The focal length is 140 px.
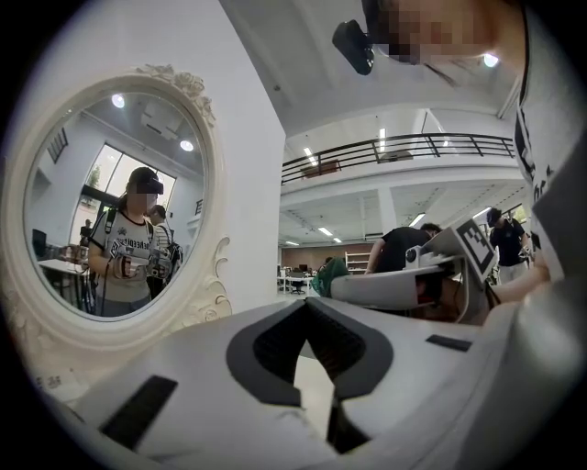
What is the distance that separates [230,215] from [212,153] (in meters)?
0.198

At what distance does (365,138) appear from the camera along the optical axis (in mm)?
2202

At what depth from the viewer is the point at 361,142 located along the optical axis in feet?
7.364

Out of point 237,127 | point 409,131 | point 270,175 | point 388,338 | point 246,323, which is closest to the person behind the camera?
point 388,338

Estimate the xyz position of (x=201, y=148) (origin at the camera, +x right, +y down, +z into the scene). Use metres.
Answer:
(-0.285, -0.253, 0.317)

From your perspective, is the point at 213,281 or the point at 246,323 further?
the point at 213,281

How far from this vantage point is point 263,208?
61.4 centimetres

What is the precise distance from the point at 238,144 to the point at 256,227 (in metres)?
0.341

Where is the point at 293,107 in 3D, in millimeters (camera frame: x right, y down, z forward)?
(-65, -1821, 1574)

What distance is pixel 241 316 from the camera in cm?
7.7

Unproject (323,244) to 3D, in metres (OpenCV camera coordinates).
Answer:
(0.872, 0.359, 4.779)

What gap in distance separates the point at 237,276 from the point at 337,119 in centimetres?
234.1

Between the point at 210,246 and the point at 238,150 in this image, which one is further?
the point at 238,150

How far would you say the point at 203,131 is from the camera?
296 mm

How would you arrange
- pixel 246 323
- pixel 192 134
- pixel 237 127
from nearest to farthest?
pixel 246 323 < pixel 192 134 < pixel 237 127

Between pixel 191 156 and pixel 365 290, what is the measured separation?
0.491 m

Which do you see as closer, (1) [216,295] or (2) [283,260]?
(1) [216,295]

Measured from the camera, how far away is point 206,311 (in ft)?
0.957

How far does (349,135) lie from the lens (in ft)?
7.221

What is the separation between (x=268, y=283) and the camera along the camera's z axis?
598 millimetres

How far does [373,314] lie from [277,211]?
2.301 ft

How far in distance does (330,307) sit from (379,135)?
3.184m

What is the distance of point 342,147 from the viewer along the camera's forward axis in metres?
2.378
